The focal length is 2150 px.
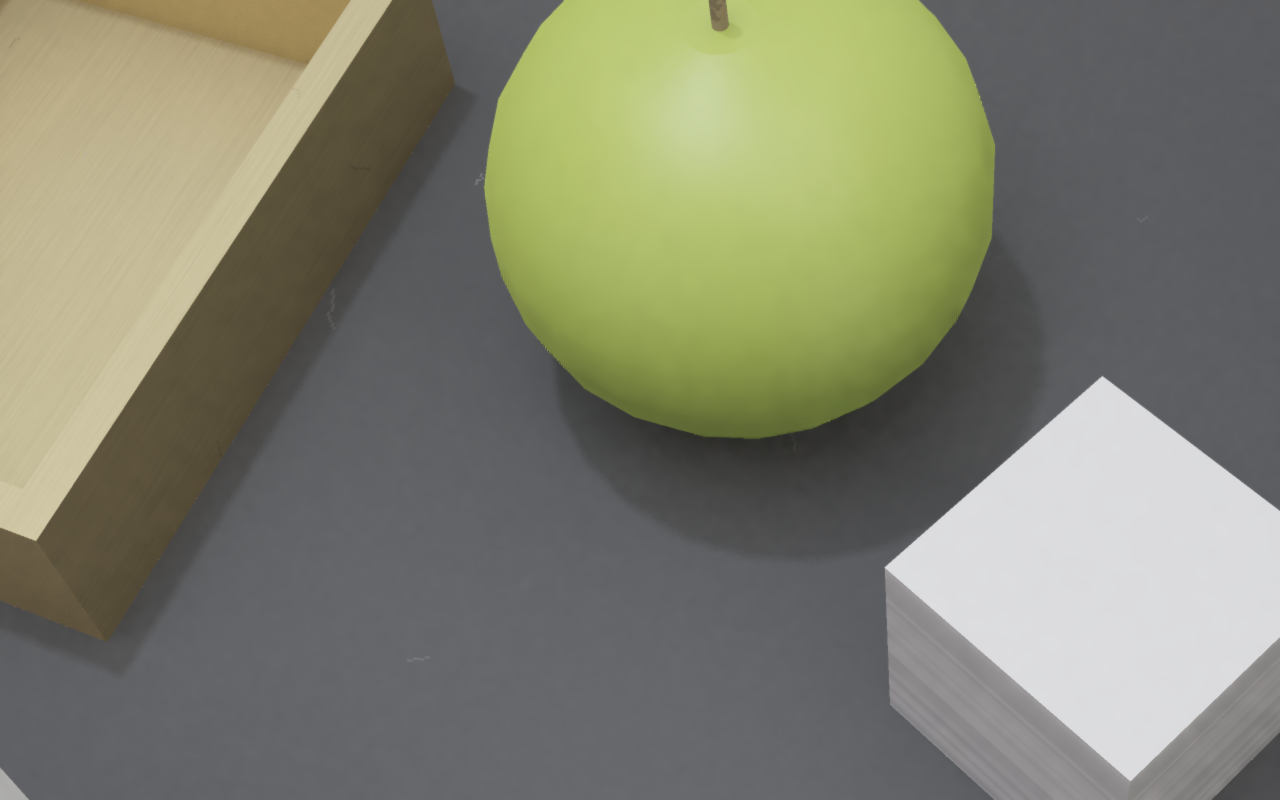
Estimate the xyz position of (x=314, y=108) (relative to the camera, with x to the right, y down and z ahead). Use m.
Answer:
(-0.055, -0.049, 0.361)

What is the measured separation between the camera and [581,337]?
1.043 feet

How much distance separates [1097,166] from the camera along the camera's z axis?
14.88 inches

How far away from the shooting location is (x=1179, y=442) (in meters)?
0.30

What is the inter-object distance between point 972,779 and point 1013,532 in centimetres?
4.7

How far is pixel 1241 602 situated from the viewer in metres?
0.28

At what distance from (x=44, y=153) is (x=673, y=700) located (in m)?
0.17

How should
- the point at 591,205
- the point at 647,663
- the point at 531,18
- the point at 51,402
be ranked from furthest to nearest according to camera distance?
1. the point at 531,18
2. the point at 51,402
3. the point at 647,663
4. the point at 591,205

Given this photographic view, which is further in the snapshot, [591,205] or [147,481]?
[147,481]

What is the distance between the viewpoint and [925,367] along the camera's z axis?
1.177 ft

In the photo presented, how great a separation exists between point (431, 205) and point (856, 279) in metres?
0.11

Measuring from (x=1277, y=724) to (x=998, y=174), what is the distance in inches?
4.48

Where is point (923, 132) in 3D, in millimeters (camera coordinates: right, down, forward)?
(41, -38, 308)

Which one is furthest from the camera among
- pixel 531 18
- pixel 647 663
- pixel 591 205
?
pixel 531 18

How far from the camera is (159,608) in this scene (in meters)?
0.35

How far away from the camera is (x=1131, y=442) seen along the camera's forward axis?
29.7 cm

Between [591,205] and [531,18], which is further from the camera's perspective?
[531,18]

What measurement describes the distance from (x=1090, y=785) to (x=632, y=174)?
104mm

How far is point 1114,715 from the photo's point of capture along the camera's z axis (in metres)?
0.28

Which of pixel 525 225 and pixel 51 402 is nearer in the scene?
pixel 525 225

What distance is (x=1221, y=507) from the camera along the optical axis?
28.9 cm

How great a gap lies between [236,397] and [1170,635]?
6.44 inches

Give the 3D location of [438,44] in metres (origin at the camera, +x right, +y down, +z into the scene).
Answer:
(-0.037, -0.065, 0.395)
